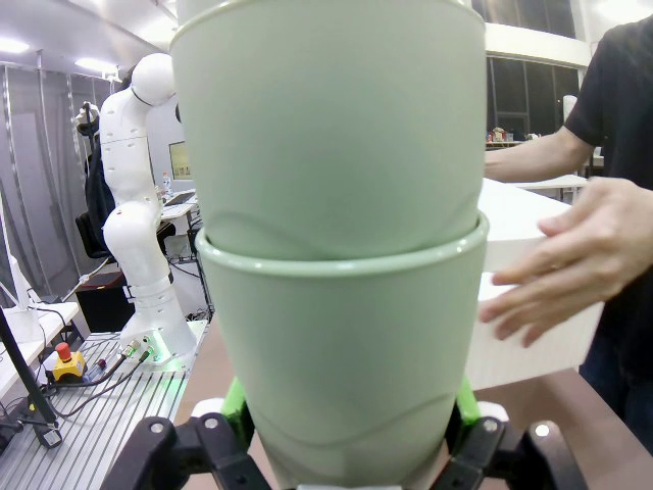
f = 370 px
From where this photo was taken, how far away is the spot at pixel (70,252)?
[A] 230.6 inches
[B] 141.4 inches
[B] 141.4 inches
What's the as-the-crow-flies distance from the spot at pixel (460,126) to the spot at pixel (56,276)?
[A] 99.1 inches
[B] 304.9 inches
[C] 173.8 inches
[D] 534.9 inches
[C] 173.8 inches
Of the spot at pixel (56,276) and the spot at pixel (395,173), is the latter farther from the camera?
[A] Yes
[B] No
[B] No
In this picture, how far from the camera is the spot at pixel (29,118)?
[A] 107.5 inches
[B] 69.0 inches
[A] 107.5 inches
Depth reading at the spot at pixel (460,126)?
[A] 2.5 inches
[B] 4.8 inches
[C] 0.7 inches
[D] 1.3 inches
[A] 2.5 inches
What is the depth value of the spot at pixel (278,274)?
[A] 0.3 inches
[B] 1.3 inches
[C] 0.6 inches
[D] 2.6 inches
[D] 2.6 inches
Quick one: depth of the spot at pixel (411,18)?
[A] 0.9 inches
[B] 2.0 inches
[B] 2.0 inches
